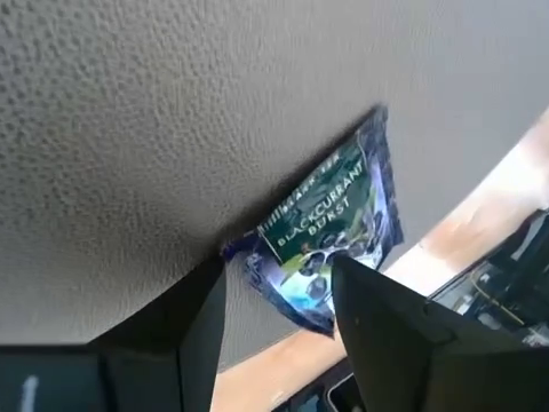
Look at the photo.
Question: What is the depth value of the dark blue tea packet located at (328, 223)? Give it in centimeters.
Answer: It's roughly 12.0 cm from the lens.

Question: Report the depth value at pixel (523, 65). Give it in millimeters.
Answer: 160 mm.

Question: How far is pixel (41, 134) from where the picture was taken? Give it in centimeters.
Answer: Depth: 6.0 cm.

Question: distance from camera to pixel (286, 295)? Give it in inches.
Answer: 5.1 in, roughly.

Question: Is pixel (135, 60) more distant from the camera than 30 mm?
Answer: yes

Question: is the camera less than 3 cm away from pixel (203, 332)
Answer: no

